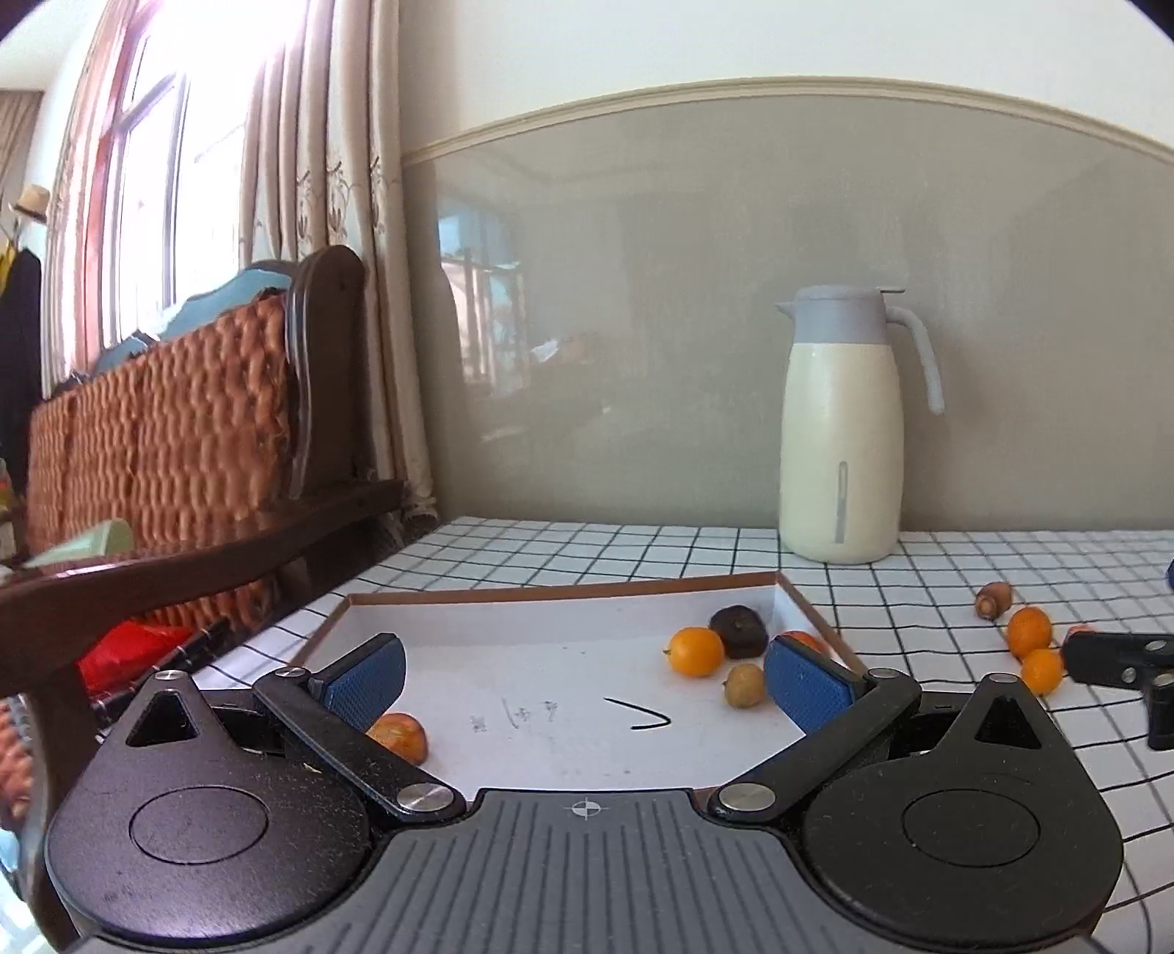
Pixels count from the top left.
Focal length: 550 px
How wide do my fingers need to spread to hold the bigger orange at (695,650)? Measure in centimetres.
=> Somewhere near 3.8cm.
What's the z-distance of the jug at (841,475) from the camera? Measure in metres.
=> That's 0.477m.
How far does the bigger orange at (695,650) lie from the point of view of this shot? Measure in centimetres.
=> Estimated at 33.7cm.
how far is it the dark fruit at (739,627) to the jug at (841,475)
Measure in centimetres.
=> It's about 21.0cm.
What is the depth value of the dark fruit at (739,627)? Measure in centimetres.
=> Roughly 36.3cm from the viewpoint.
